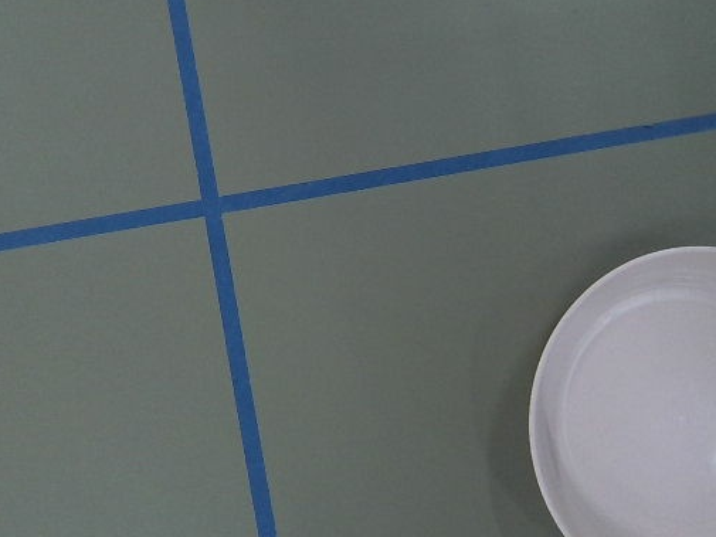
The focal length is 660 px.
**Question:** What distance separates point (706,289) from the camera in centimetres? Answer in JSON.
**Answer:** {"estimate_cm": 38.4}

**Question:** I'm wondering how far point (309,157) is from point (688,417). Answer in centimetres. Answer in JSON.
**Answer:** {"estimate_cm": 26.8}

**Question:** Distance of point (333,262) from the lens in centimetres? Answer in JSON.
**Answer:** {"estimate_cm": 38.3}

